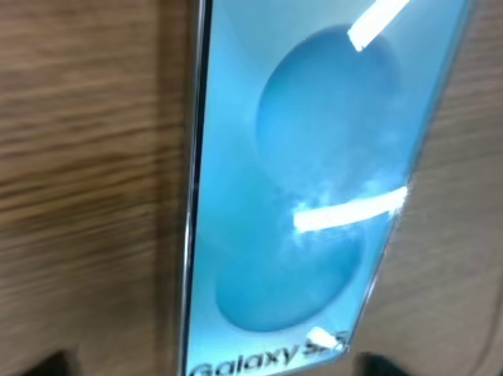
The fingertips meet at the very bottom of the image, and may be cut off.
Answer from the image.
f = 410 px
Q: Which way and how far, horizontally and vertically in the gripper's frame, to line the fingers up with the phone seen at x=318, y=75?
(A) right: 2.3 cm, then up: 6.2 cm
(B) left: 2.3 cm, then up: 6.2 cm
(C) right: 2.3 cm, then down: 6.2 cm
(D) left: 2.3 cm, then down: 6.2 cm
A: A
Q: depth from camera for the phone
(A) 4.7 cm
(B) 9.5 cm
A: B
